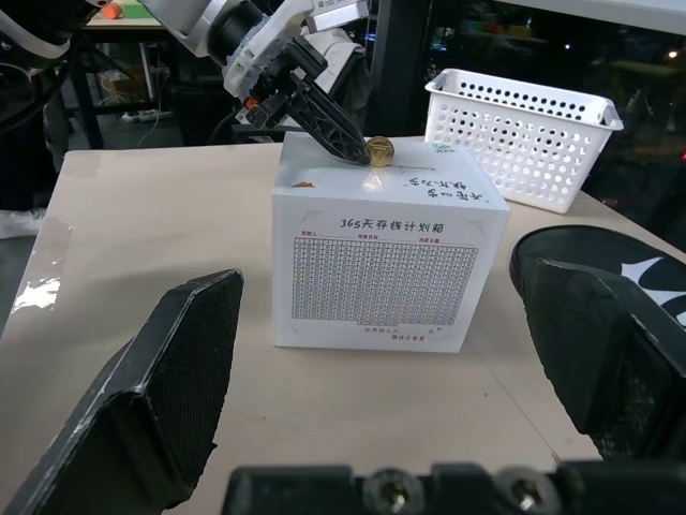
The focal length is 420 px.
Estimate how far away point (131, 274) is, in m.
0.403
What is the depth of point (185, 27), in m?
0.280
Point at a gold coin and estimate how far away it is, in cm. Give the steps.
Location: (379, 147)
Edges: (380, 136), (380, 165)
Apparent span = 165 - 136 = 29 px
True span ≈ 2.2 cm
Depth = focal length · true span / apparent span = 420 · 2.2 / 29 = 31.9 cm
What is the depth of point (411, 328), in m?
0.330
